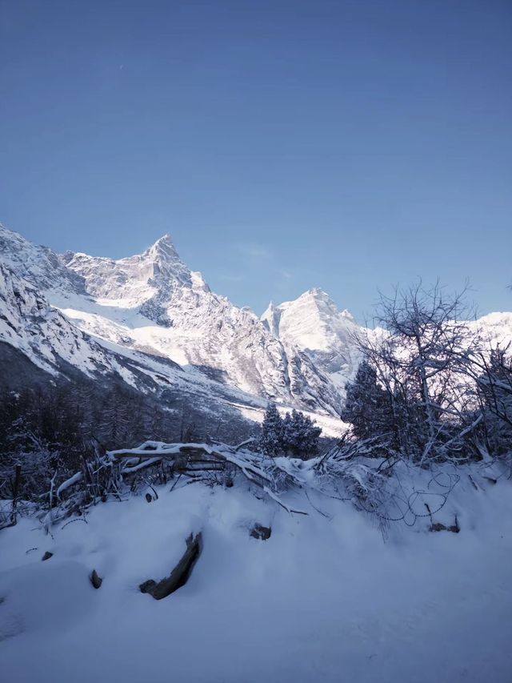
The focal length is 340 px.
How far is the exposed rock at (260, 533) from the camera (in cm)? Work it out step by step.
Edge pixels: (250, 529), (271, 535)
Actual size ≈ 24.2 cm
Apparent size = √((271 - 250)² + (535 - 529)²) = 22 px
Depth = focal length × actual size / apparent size = 340 × 24.2 / 22 = 374.0 cm
